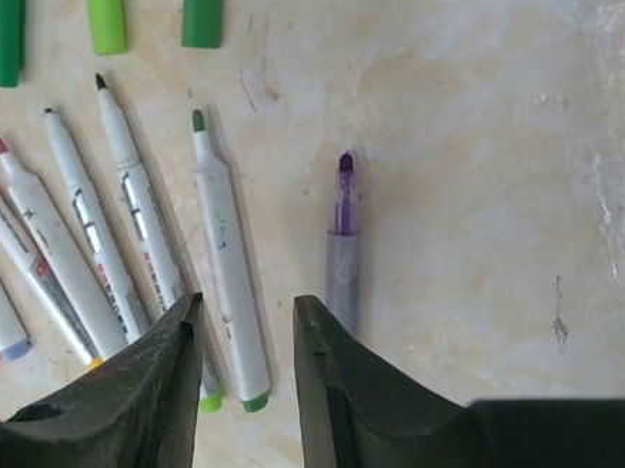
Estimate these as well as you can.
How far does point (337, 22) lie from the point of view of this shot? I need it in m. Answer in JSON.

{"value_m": 0.173}

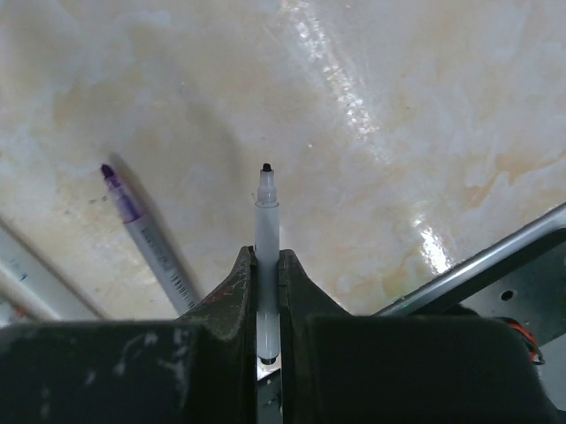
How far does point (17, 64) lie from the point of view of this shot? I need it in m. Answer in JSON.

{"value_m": 0.127}

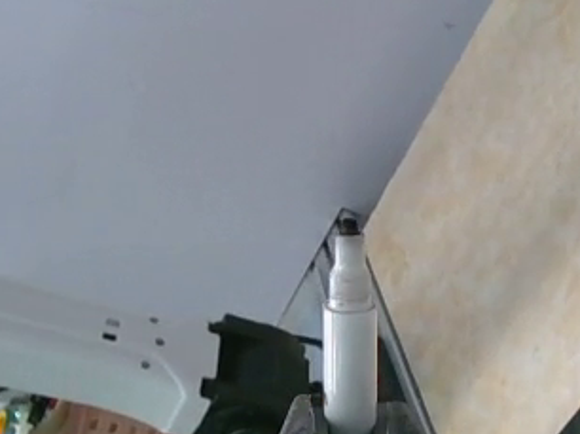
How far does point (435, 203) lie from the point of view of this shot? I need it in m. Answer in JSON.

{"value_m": 0.608}

